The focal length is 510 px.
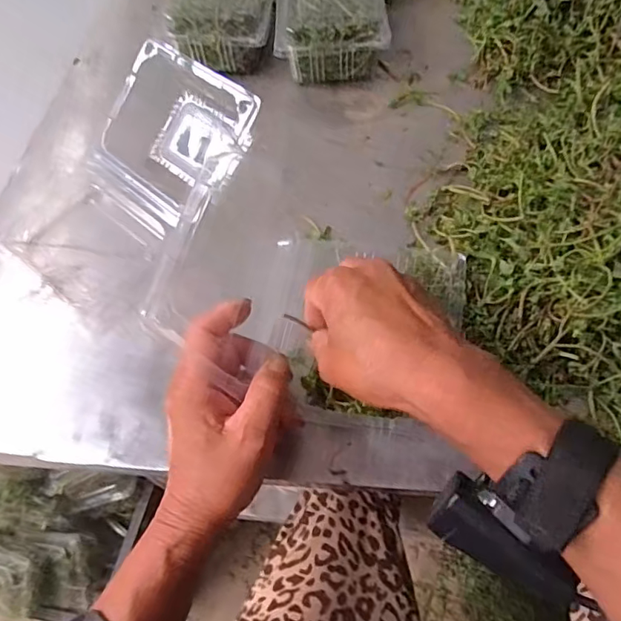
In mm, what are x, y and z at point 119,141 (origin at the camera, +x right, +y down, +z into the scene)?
(-171, -151, 465)

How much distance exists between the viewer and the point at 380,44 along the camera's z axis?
1.649ft

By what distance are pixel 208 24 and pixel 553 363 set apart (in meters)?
0.466

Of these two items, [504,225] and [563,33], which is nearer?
[504,225]

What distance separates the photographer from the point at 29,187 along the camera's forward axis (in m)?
0.493

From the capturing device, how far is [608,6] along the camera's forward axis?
0.542 meters

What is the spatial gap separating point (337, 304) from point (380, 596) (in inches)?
12.34

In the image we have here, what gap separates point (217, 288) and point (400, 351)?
23.1 cm

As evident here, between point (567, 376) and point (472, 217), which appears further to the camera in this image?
point (472, 217)

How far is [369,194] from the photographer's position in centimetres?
46.1

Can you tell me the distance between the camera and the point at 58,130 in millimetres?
530

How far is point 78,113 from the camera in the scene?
1.784 ft

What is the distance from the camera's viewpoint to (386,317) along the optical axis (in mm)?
263

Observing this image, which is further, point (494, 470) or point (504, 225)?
point (504, 225)

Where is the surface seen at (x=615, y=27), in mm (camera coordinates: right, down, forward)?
(327, -303, 546)

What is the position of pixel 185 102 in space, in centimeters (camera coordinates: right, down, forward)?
(-11.4, -19.1, 47.7)

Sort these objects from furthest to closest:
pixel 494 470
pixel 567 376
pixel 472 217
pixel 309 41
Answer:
pixel 309 41 → pixel 472 217 → pixel 567 376 → pixel 494 470

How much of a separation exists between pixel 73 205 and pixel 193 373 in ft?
0.853

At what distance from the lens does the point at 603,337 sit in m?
0.346

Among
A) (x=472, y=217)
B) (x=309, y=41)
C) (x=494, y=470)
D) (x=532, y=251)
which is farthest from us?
(x=309, y=41)

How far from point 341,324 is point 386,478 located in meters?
0.123

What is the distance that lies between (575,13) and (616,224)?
1.074 ft

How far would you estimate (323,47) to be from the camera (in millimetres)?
513
